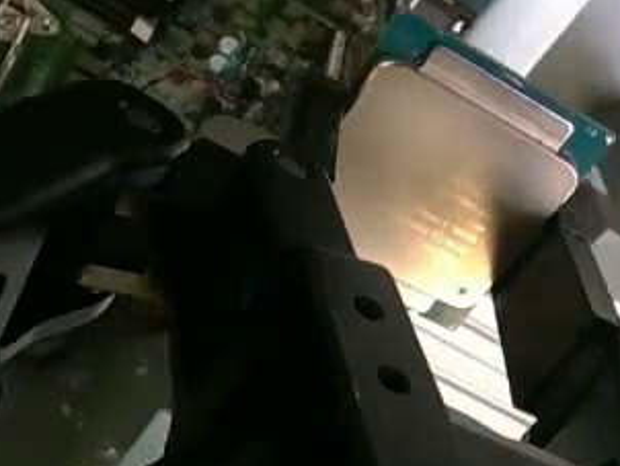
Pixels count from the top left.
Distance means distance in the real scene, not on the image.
The direct distance between the spot at x=144, y=415 and the spot at x=296, y=35 works out to 16 cm.
The direct distance between the spot at x=46, y=243 and the spot at x=573, y=161 works out to 9 cm.
The direct distance between the spot at x=421, y=454 and the spot at x=83, y=251 works out to 5 cm.
The spot at x=83, y=251 sits 10 cm from the camera.
The spot at x=46, y=243 is at a depth of 10 cm.
Seen from the camera, the spot at x=296, y=35 lies at a depth of 33 cm.
Of the spot at x=19, y=33 and the spot at x=573, y=161, the one with the larger depth is the spot at x=19, y=33.
From the viewpoint of this photo, the spot at x=144, y=415 is 32 cm away.
